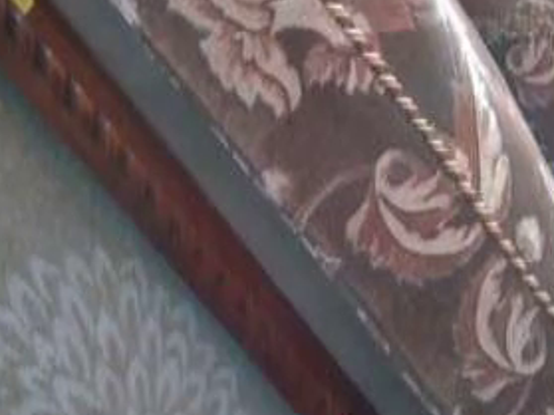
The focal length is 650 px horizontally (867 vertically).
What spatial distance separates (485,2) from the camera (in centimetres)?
131.5

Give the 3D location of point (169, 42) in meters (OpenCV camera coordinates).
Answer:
(-0.099, -0.115, 0.614)

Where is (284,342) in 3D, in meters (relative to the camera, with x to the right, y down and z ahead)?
(0.012, 0.133, 0.837)

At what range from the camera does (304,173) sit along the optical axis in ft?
2.133

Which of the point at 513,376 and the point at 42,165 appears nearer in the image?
the point at 513,376

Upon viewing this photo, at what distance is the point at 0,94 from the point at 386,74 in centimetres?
49.1

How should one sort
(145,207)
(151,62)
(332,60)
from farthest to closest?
(145,207) > (151,62) > (332,60)

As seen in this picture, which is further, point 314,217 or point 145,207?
point 145,207

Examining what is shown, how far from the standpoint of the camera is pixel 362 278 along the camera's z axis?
27.24 inches

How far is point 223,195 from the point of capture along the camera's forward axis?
76.3cm

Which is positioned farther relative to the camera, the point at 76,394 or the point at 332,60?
the point at 76,394

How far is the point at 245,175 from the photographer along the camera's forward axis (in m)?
0.723

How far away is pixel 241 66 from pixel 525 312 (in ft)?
1.234

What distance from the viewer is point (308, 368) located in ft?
2.790

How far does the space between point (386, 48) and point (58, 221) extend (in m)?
0.438

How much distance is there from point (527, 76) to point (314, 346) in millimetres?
667

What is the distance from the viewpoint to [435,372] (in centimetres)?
73.0

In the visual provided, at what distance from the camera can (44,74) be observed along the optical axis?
72.0 cm

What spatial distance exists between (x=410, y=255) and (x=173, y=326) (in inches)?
14.09

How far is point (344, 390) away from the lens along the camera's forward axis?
2.843 ft

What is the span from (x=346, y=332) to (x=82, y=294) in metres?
0.330

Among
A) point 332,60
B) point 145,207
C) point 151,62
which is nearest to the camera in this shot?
point 332,60

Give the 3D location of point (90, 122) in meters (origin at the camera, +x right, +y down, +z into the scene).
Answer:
(-0.208, -0.071, 0.740)
